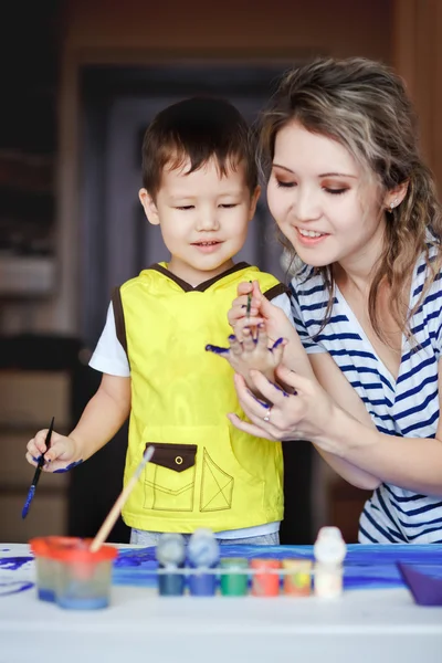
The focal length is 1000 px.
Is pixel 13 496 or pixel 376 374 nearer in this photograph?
pixel 376 374

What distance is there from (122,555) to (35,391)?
309cm

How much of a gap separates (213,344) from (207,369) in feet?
0.14

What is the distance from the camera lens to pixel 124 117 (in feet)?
16.0

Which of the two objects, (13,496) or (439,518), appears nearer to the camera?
(439,518)

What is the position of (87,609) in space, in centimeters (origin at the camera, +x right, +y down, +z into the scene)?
(-14, 30, 108)

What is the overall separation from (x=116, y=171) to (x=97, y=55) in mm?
555

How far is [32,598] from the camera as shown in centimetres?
115

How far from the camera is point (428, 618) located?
1073mm

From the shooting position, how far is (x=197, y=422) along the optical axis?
5.24ft

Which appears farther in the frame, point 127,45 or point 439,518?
point 127,45

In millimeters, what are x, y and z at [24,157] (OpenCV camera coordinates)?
(-940, -834, 4797)

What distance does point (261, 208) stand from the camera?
490cm

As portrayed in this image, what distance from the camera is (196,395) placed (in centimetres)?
161

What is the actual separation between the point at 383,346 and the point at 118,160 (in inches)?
134

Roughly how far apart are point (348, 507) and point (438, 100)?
1791 millimetres

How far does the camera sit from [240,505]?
5.20ft

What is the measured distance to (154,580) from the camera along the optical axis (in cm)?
122

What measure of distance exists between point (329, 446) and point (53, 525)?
3036mm

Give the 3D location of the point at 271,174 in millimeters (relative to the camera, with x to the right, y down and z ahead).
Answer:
(79, -247, 1573)

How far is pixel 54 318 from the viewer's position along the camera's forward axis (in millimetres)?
4961
